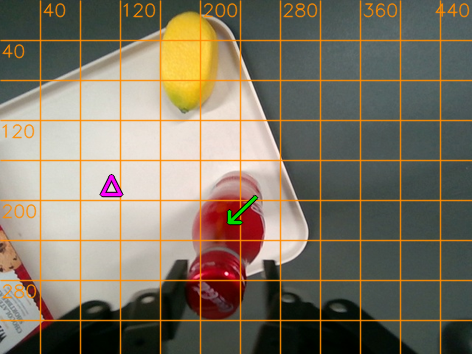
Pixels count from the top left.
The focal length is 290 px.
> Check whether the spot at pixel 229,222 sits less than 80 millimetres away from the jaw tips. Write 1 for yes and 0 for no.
1
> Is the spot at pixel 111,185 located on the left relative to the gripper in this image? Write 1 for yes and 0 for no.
1
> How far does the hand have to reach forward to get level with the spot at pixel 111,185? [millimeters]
That'd be 157 millimetres.
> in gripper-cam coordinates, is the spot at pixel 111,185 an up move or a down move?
Up.
